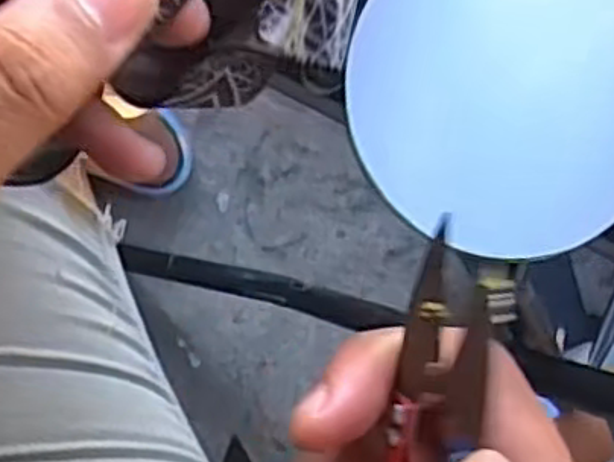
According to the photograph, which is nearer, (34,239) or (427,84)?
(427,84)

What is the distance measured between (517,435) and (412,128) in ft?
0.225

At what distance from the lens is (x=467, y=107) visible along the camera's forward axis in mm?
205

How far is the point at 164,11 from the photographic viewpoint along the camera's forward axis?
0.168m

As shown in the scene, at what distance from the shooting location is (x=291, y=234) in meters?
0.908

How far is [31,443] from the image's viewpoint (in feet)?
1.298

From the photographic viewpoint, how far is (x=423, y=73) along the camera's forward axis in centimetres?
20.4

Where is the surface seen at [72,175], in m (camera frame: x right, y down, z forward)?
(-0.112, -0.027, 0.460)

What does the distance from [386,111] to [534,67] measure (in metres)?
0.035

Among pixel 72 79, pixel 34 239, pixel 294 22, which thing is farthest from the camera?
pixel 34 239

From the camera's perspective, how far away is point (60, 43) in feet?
0.484

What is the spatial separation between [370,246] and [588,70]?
71.3 centimetres

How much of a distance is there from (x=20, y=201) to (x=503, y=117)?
0.274 meters

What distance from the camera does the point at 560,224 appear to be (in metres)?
0.206

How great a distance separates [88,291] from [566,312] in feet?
1.956

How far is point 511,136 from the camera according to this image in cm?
20.6

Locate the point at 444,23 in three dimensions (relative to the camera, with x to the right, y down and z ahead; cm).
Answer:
(3.0, -4.5, 20.5)

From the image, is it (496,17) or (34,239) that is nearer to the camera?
(496,17)

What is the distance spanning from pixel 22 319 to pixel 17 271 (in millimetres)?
21

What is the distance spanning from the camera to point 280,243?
0.911m

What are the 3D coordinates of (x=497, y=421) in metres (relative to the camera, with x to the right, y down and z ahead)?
(0.036, 0.036, 0.175)

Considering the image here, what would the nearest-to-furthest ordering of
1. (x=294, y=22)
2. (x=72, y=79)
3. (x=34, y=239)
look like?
(x=72, y=79) < (x=294, y=22) < (x=34, y=239)

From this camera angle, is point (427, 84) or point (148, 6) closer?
point (148, 6)
